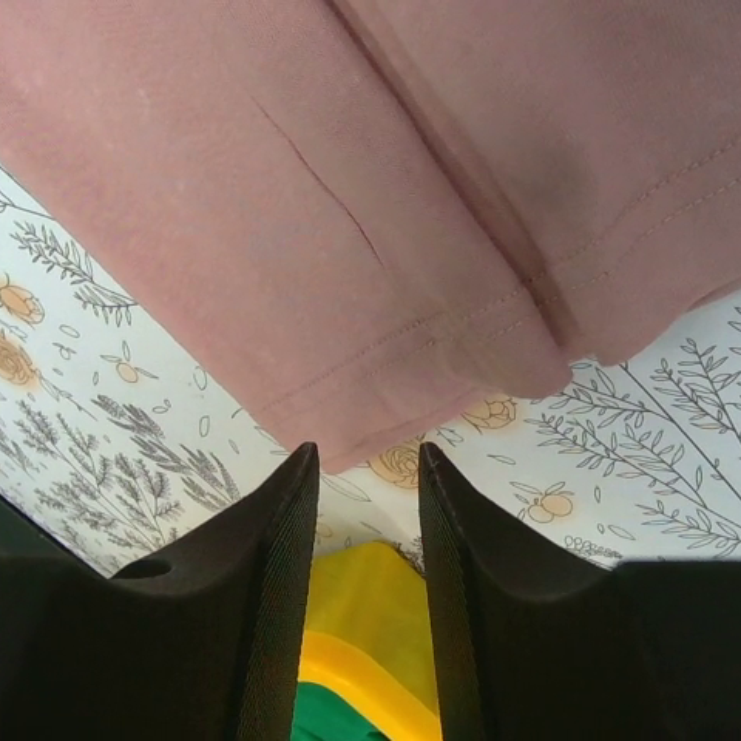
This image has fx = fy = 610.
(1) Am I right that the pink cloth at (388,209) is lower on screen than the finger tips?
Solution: No.
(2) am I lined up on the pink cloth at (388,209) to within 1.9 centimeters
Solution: No.
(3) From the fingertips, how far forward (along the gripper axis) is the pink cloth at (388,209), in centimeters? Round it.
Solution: Still 5 centimeters.
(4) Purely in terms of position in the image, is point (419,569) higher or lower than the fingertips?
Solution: Point (419,569) is lower in the image.
